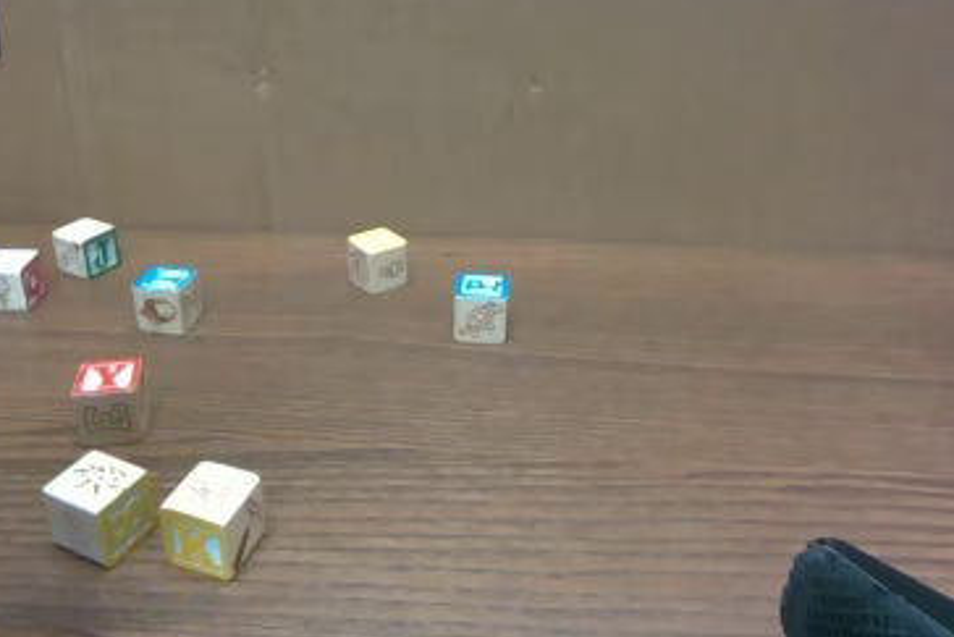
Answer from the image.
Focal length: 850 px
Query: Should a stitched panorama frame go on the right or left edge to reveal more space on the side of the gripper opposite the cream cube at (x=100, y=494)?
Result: Right
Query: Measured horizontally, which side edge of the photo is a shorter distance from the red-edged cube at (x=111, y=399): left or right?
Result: Left
